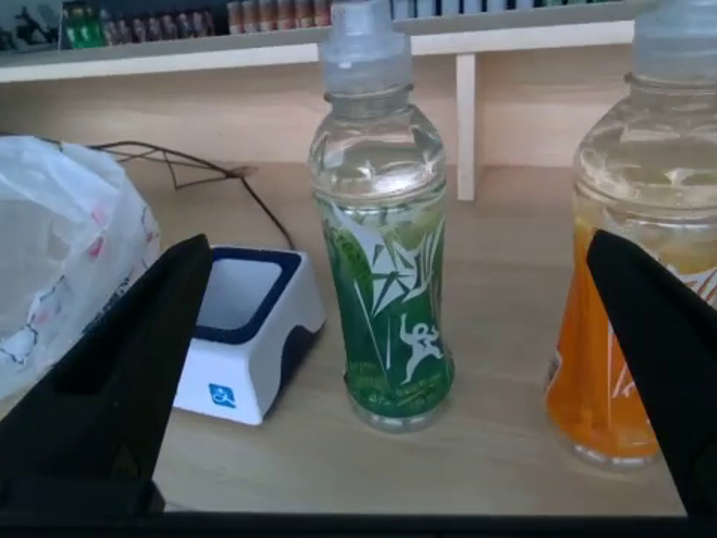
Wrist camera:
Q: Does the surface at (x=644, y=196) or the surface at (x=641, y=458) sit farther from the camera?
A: the surface at (x=641, y=458)
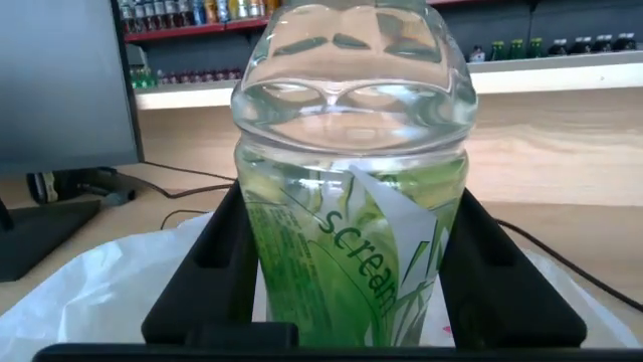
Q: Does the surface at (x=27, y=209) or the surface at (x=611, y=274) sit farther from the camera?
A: the surface at (x=27, y=209)
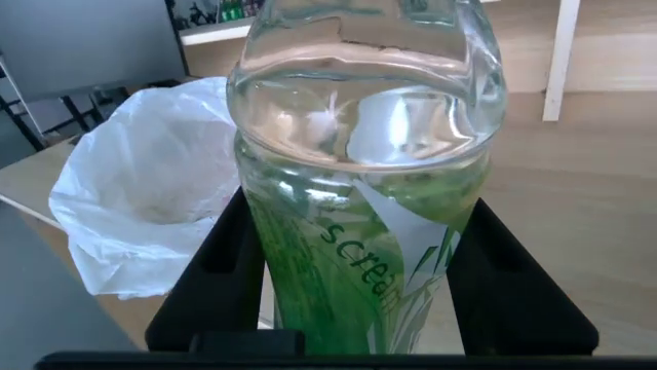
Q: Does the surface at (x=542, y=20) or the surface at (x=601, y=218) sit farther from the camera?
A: the surface at (x=542, y=20)
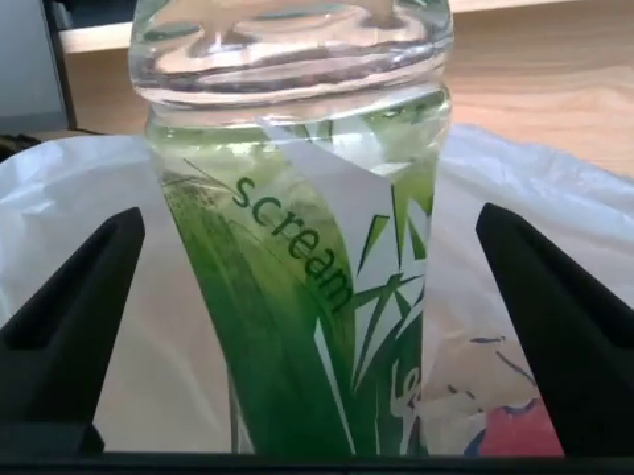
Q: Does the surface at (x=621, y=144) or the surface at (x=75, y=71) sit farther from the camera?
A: the surface at (x=75, y=71)
